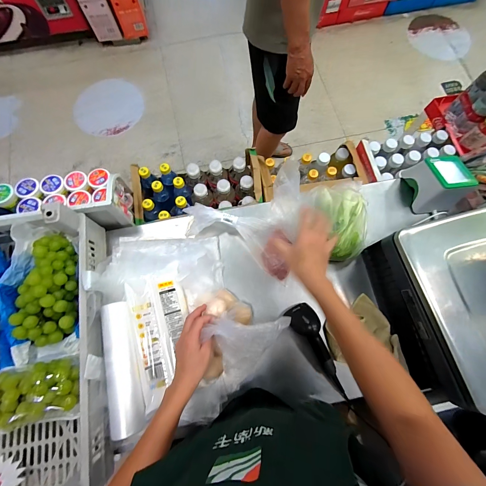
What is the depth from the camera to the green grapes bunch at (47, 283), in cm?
53.7
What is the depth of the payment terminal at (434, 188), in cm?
65.4
